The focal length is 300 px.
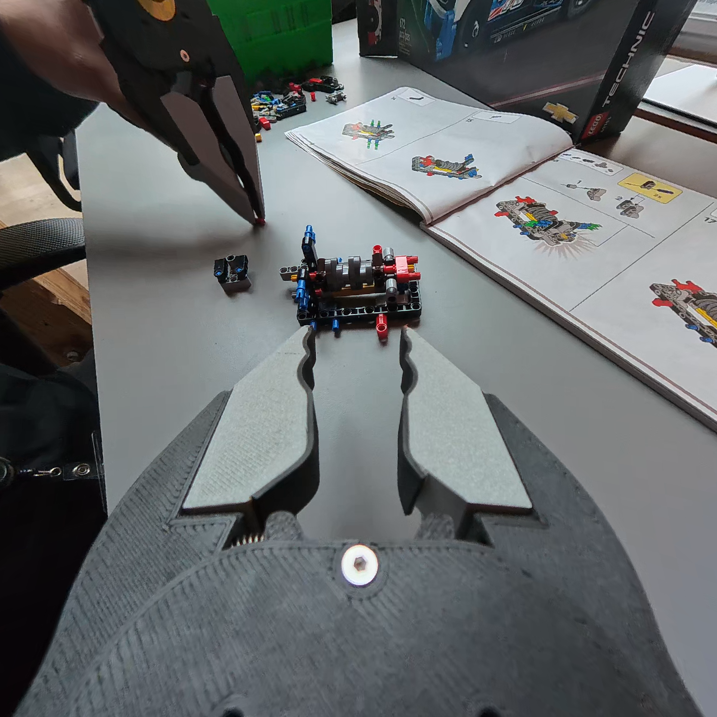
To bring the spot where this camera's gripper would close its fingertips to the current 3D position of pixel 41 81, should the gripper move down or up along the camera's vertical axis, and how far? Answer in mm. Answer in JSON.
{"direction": "up", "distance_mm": 189}

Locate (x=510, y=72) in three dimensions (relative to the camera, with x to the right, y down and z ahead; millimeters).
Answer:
(170, -321, 337)

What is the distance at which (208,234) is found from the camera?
28.9 cm

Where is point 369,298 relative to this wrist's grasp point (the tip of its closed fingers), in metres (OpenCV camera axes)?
(0.009, -0.031, 0.074)

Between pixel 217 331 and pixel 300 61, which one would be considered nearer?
pixel 217 331

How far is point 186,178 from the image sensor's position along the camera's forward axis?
349mm

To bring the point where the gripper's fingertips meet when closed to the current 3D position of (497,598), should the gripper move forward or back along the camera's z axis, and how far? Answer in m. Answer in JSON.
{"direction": "back", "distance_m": 0.107}

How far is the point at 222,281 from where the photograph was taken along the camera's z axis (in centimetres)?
23.6

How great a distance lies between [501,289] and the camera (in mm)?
222

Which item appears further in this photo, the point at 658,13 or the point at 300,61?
the point at 300,61

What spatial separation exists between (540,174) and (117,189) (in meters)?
0.456

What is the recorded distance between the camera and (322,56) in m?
0.495

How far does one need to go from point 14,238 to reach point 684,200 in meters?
0.645

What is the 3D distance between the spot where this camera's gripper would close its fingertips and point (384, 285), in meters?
0.073

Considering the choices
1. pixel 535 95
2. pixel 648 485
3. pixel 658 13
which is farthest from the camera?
pixel 535 95

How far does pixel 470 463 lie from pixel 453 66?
0.545m

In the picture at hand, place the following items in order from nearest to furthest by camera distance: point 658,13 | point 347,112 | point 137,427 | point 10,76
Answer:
point 137,427, point 10,76, point 658,13, point 347,112

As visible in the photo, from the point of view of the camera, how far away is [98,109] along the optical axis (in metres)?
0.496

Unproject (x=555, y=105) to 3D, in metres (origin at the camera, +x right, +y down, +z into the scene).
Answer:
(0.201, -0.257, 0.306)

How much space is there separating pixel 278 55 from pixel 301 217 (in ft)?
1.275

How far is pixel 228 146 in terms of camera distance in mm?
255

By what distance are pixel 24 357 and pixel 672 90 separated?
86.5 centimetres

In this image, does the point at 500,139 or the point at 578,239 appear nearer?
the point at 578,239

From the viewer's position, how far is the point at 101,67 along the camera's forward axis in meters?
0.208

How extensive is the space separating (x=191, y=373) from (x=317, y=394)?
91 millimetres

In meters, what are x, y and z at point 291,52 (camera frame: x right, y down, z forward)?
(-0.106, -0.482, 0.474)

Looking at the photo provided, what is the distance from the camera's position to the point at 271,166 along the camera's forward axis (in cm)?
34.6
